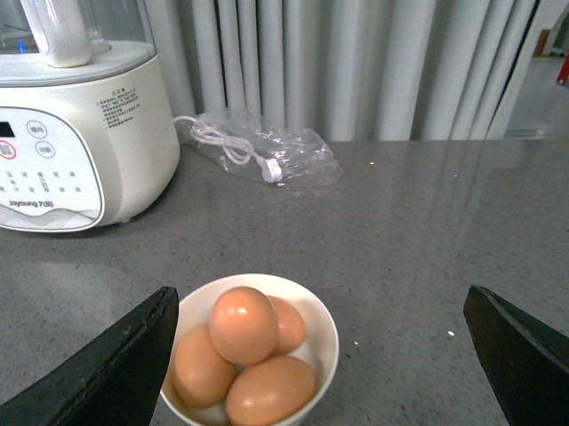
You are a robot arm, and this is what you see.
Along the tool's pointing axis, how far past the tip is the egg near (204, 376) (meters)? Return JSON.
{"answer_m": 0.060}
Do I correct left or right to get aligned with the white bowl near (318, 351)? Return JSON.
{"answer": "right"}
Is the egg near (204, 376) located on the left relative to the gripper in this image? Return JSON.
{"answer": true}
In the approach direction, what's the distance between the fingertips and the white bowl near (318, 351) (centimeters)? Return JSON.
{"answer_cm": 8.7}
